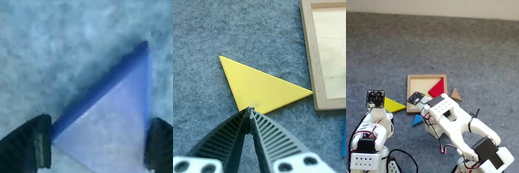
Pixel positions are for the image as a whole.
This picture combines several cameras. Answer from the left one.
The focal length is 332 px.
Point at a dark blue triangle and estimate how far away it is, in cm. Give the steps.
Position in the image: (111, 123)
Edges: (60, 116), (150, 122)
Apparent span = sqrt((150 - 60)**2 + (122 - 116)**2) = 90 px
Actual span ~ 3.0 cm
Depth = focal length * actual span / apparent span = 332 * 3.0 / 90 = 11.1 cm
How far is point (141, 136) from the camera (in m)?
0.107
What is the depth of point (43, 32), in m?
0.101
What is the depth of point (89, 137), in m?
0.109
